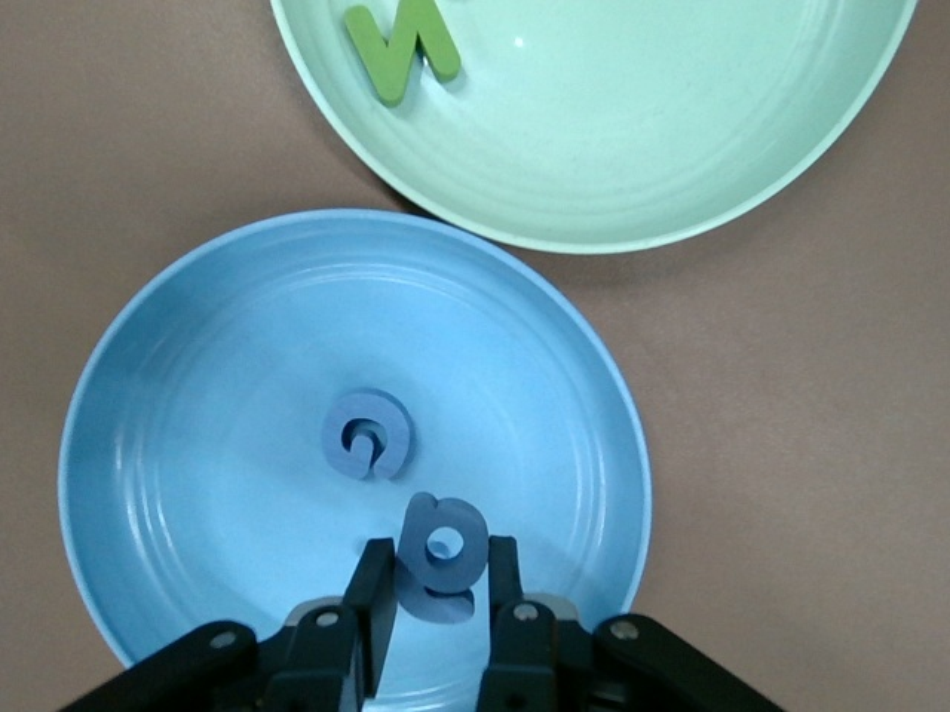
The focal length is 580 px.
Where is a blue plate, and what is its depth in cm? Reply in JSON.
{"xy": [205, 508], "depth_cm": 21.1}
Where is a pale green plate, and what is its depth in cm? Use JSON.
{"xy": [598, 125], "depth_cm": 19.7}
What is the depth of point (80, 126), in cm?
20.0
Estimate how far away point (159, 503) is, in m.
0.21
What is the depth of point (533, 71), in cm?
19.6
